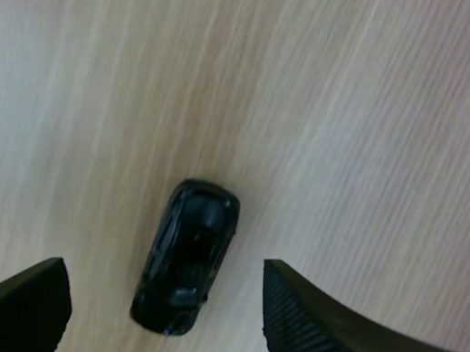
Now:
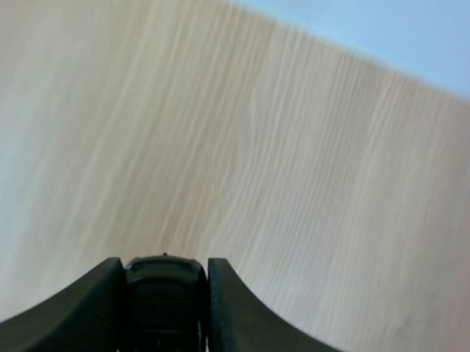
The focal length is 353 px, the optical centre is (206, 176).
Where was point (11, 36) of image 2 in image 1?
out of view
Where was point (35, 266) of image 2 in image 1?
[53, 126]
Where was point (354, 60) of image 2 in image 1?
out of view
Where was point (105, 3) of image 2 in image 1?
out of view
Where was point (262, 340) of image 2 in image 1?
on the gripper
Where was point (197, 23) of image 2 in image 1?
out of view
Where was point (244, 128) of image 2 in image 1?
out of view
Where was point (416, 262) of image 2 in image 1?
out of view
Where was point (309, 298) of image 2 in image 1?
[393, 168]
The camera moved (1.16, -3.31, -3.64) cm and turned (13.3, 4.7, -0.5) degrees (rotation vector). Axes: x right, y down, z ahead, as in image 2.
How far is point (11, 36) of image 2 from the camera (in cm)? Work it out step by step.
Same point in image 1: out of view, so can't triangulate
Estimated depth: about 17.1 cm
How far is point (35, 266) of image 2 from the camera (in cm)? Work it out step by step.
Same point in image 1: (53, 126)
Lens distortion: small
With the camera's turn undone = (53, 126) rotated by (-13.3, -4.7, 0.5) degrees = (18, 207)
Disparity in y = 207 - 266 = -59 px
Pixels from centre = 207 - 176 = 31 px
Depth = (focal length * move down - pixels from centre * move ahead) / disparity = (353 * (-3.31) - 31 * (-3.64)) / (-59) = (-1168.43 - (-112.84)) / (-59) = -1055.59 / (-59) = 17.9 cm
